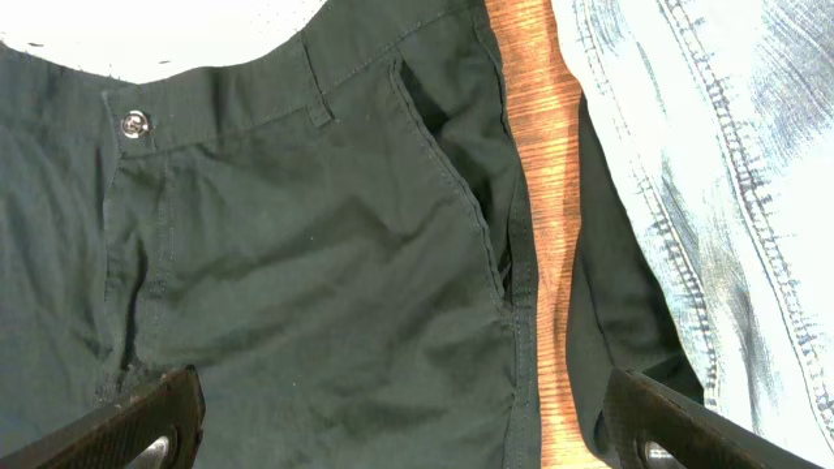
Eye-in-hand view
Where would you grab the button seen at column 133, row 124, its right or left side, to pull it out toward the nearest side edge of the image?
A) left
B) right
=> A) left
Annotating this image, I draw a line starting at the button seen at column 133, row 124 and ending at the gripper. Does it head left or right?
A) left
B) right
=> B) right
